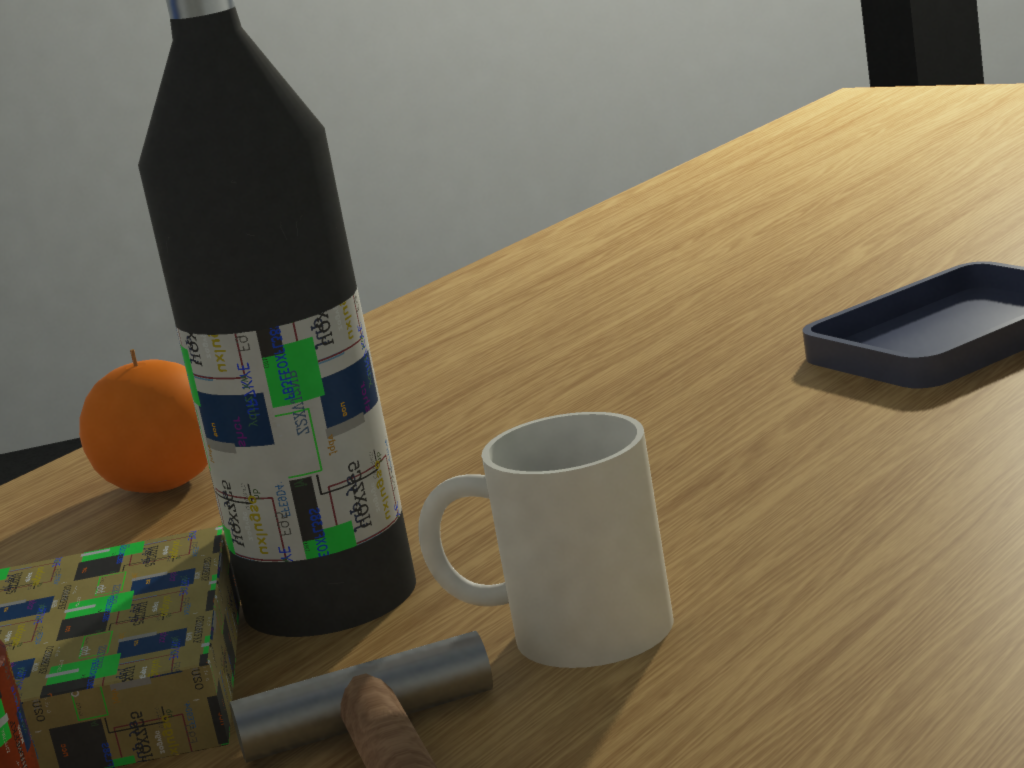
[request] Need the farther of the bottle seen at [272, 334] and the tray seen at [926, 328] from the camera. Reply in plain English.
[reply] Between the bottle seen at [272, 334] and the tray seen at [926, 328], the object deeper in the scene is the tray.
[request] The hammer seen at [366, 703] vs the spot at [922, 357]: is the first one farther from the camera? (Y/N)
[reply] N
[request] If you measured straight from the bottle seen at [272, 334] to the mug seen at [566, 539] with a ruler, what would you get (cm)? No need to be exact. Reply in plain English.
[reply] In the real scene, the bottle seen at [272, 334] and the mug seen at [566, 539] are separated by 17 cm, point to point.
[request] How far away does the spot at [321, 592] sit from the point where this was shot (cm)? No need to be exact. Reply in plain English.
[reply] In this image, the depth of the spot at [321, 592] is roughly 91 cm.
[request] Could you estimate how far the spot at [219, 281] is from the camera (cm)? No need to be exact. Reply in plain English.
[reply] The spot at [219, 281] appears at a camera distance of 86 cm.
[request] Does the spot at [878, 455] or the mug seen at [566, 539] sit farther from the camera? Reply in plain English.
[reply] In terms of distance to the camera, between the spot at [878, 455] and the mug seen at [566, 539] the larger belongs to the spot at [878, 455].
[request] Compare the depth of the spot at [365, 303] and the spot at [894, 342]. Which is farther? Reply in plain English.
[reply] Between the spot at [894, 342] and the spot at [365, 303], the one that lies farther from the camera is the spot at [365, 303].
[request] Judging from the image, how far is the spot at [33, 704] from the tray seen at [926, 328] (cm)? No need to be exact. Reply in plain English.
[reply] Going straight from the spot at [33, 704] to the tray seen at [926, 328] covers 62 cm.
